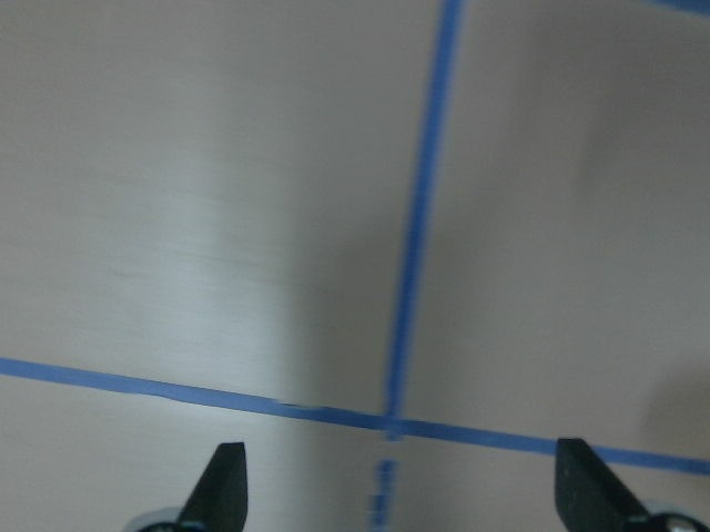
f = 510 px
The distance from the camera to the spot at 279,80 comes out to 0.248 m.
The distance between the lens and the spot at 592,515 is 0.121 m.
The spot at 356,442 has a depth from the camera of 0.294 m.
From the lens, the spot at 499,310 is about 0.276 m away.
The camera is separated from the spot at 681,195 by 0.262 m.
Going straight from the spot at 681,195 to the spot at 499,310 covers 0.109 m.
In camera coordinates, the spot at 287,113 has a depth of 0.251 m.
